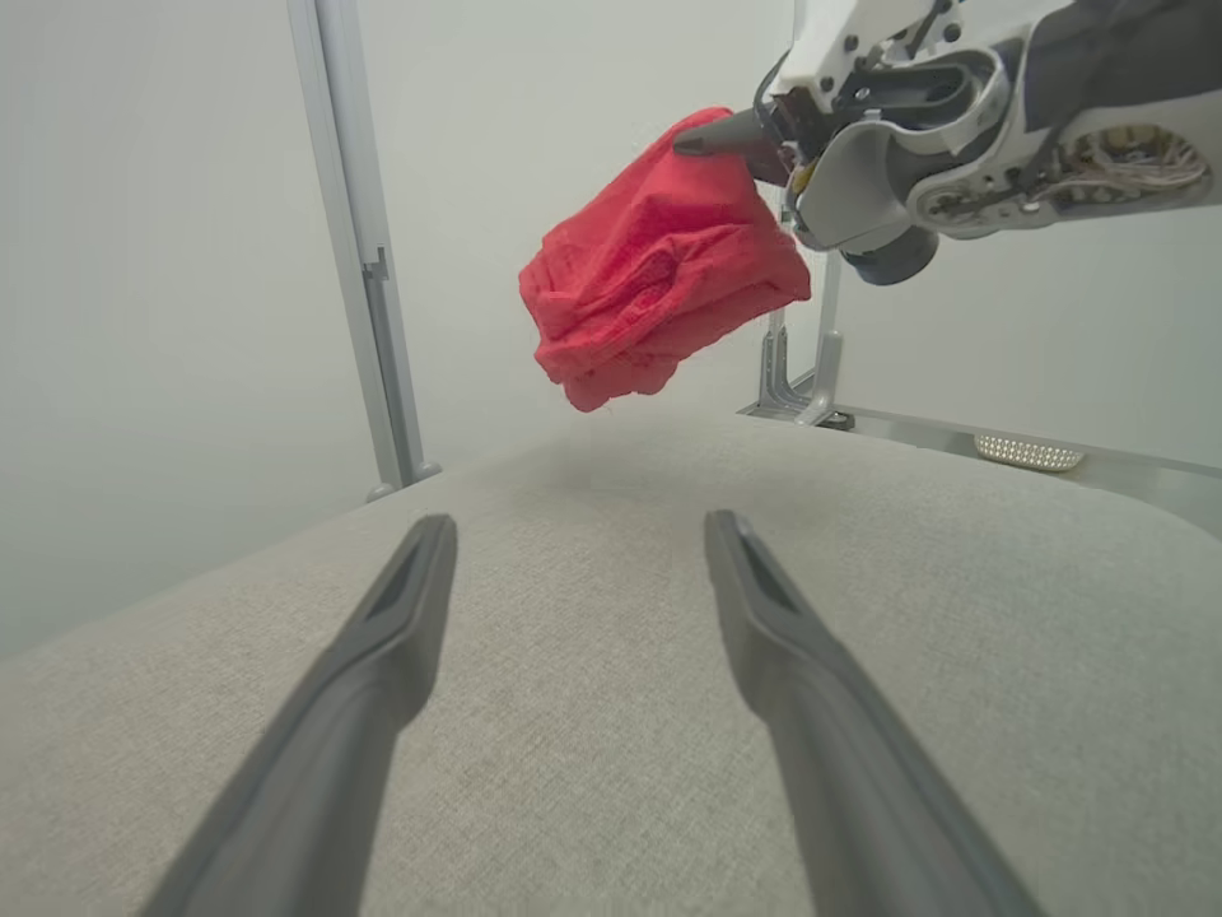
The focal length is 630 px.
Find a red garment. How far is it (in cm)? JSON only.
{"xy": [654, 273], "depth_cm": 34.7}
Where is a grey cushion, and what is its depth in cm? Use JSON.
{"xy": [985, 575], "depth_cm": 30.4}
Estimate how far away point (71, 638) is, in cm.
29.9
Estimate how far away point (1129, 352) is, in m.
0.995
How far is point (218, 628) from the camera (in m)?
0.285
